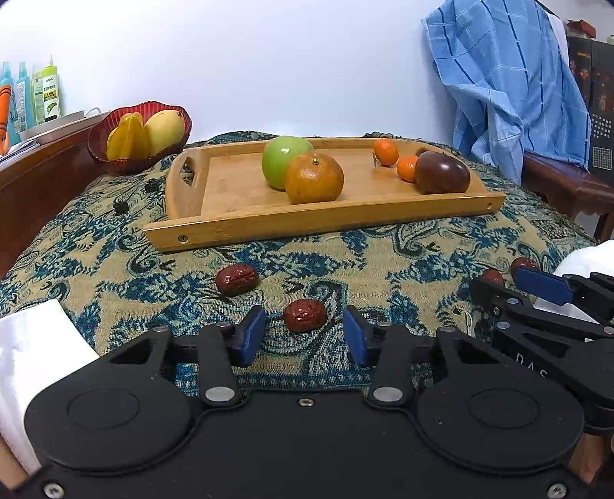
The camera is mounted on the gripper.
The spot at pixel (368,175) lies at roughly 35.8 cm from the camera.
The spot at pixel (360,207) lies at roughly 24.3 cm from the camera.
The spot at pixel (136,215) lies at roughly 27.3 cm from the camera.
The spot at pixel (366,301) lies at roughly 19.0 cm from the camera.
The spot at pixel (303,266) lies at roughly 21.9 cm from the camera.
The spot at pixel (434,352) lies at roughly 8.8 cm from the camera.
